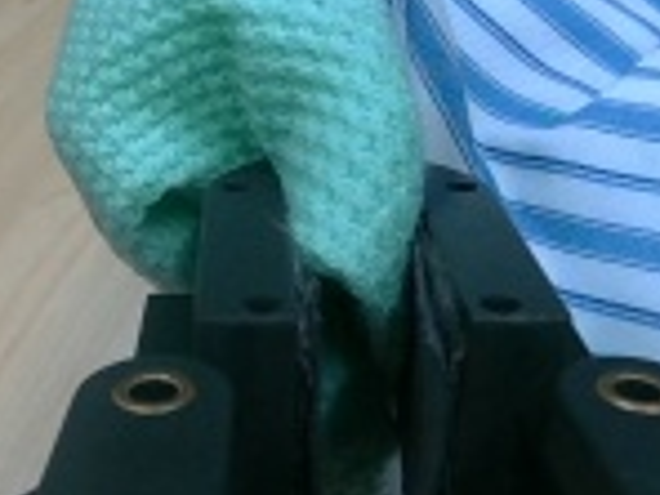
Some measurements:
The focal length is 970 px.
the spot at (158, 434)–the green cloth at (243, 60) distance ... 4.3 centimeters
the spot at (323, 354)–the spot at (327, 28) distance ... 3.2 centimeters
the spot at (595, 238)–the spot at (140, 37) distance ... 5.8 centimeters
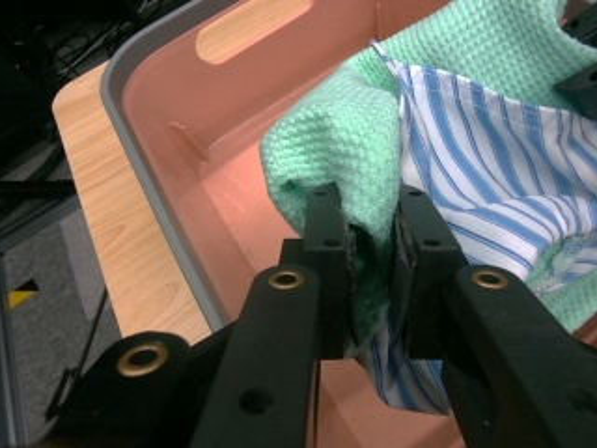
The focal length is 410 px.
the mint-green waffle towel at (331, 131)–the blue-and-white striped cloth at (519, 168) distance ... 6.8 centimeters
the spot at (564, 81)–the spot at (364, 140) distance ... 7.4 centimeters
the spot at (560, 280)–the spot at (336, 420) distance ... 11.4 centimeters
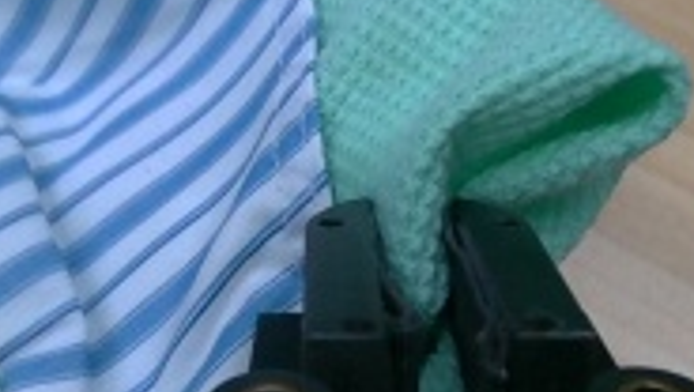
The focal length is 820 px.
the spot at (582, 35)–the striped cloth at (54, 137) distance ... 9.3 centimeters
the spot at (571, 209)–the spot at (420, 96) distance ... 3.2 centimeters
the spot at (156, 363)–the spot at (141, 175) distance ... 3.5 centimeters
